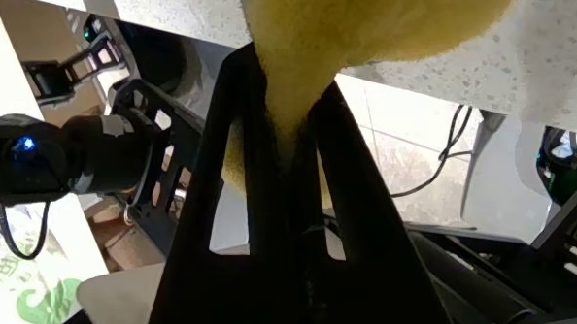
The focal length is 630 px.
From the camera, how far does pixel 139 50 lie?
2.34 metres

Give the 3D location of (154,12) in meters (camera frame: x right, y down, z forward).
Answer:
(-0.115, -0.129, 0.521)

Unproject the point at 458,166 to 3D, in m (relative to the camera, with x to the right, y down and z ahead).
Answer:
(0.365, 0.007, 1.416)

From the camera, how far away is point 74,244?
1.53 metres

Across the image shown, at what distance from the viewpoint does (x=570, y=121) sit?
0.885ft

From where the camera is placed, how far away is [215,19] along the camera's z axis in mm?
450

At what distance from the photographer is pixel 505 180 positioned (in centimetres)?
118.5

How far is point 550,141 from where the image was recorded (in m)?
1.08

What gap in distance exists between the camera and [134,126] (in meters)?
0.69

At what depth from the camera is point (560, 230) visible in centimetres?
95.2

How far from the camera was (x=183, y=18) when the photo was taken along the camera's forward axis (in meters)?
0.49

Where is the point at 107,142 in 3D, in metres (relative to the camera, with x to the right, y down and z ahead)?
(-0.193, -0.020, 0.650)
